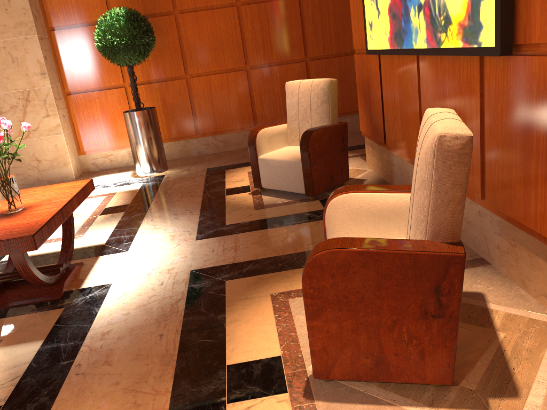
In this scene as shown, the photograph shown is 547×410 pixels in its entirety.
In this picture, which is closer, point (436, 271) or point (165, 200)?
point (436, 271)

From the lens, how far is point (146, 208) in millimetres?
4474

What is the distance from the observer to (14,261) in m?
2.63

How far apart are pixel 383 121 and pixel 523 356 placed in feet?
8.38

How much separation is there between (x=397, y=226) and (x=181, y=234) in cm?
196

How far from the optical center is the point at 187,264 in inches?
123

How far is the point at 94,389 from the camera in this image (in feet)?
6.66

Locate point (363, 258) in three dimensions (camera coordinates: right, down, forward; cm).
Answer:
(31, 25, 164)

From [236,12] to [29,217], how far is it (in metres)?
4.19

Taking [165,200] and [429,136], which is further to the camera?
[165,200]

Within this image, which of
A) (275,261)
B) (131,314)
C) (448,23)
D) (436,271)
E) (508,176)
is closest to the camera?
(436,271)

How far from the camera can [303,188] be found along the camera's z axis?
160 inches

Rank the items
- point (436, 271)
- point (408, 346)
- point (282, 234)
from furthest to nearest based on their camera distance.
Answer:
point (282, 234)
point (408, 346)
point (436, 271)

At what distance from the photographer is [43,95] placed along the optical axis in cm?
580

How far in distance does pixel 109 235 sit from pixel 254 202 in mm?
1246

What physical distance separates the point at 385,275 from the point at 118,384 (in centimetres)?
125

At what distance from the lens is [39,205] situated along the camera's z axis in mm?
3002

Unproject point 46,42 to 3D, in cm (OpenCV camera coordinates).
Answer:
(-281, -178, 586)

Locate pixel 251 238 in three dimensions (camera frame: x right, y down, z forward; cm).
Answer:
(-16, 38, 341)

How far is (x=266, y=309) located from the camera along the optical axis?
247 centimetres

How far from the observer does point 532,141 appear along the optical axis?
2002 millimetres

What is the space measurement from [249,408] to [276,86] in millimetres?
5059

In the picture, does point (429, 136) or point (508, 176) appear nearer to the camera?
point (429, 136)
